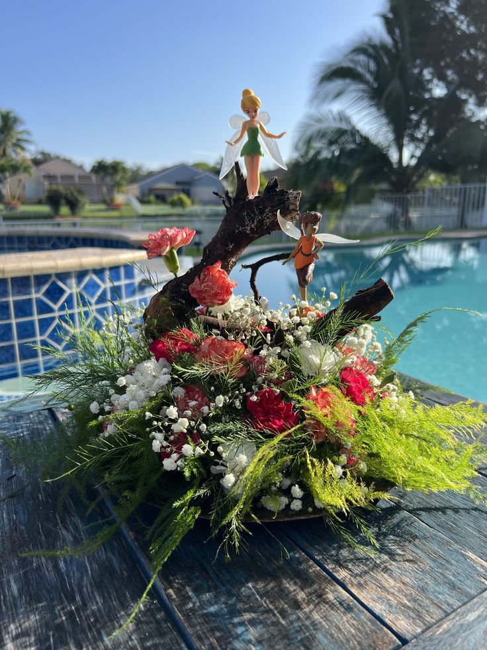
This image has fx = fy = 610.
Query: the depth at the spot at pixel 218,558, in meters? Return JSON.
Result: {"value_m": 0.435}
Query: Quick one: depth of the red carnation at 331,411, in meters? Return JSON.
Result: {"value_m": 0.454}
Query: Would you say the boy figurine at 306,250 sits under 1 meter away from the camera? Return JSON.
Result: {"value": true}
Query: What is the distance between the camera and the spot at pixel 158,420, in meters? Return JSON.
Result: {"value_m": 0.491}
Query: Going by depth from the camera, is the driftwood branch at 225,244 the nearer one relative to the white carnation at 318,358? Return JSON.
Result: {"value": false}
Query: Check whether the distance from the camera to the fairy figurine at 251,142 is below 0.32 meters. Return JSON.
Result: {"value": false}
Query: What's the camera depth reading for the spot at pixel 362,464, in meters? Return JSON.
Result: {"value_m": 0.462}
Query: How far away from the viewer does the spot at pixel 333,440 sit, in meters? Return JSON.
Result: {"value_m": 0.466}
